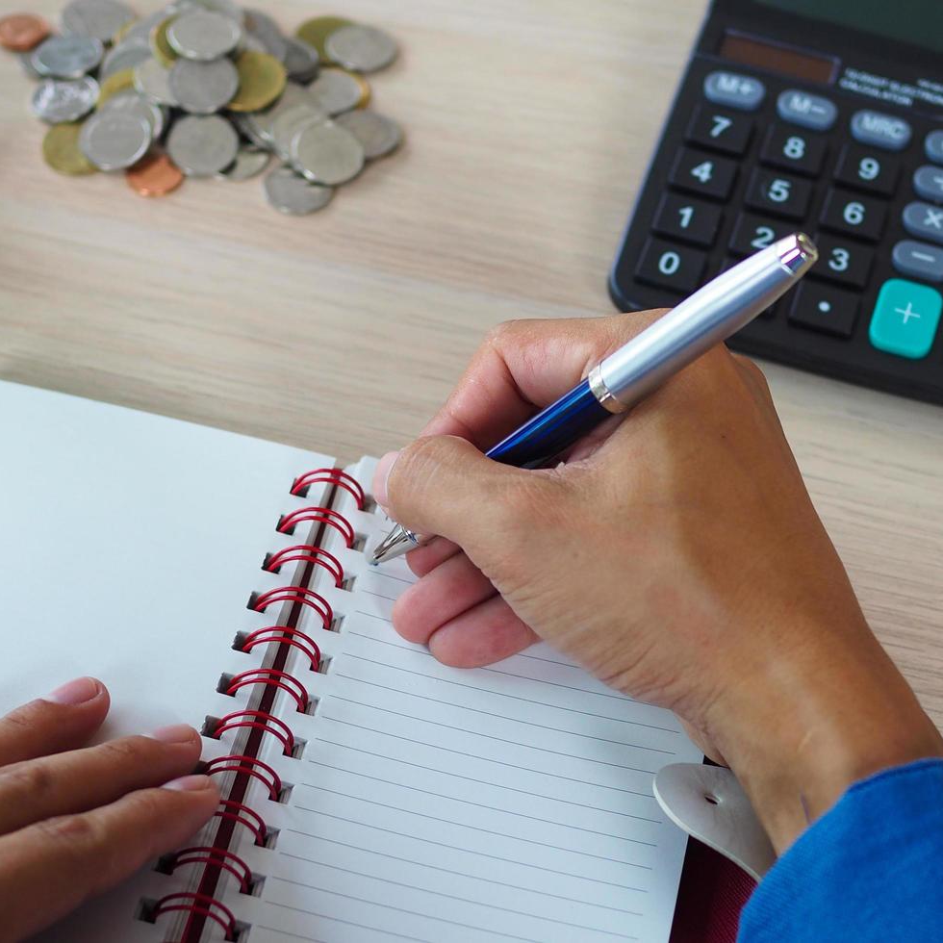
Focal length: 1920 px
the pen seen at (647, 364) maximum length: 0.13 metres
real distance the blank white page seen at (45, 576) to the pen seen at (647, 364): 0.16 metres
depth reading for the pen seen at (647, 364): 0.45 metres
